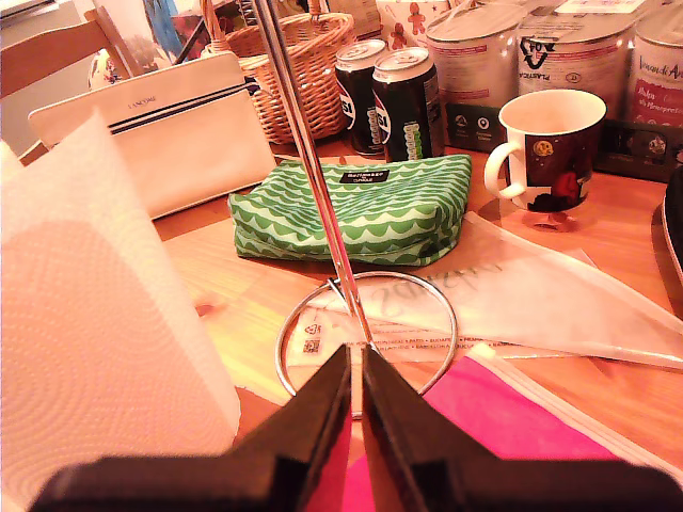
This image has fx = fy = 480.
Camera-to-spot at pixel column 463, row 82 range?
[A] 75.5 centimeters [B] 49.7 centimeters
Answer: B
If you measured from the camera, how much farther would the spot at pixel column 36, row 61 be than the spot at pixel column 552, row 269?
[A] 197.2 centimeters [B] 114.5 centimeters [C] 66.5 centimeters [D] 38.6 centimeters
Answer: D
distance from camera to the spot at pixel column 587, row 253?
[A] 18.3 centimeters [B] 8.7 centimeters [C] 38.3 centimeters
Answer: C
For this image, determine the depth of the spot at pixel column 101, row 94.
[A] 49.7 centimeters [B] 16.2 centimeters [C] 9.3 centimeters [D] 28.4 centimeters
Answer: A
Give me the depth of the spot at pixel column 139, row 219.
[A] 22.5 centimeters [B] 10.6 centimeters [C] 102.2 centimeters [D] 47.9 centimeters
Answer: A
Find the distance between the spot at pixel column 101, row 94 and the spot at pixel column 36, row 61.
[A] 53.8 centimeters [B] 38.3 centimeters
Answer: B
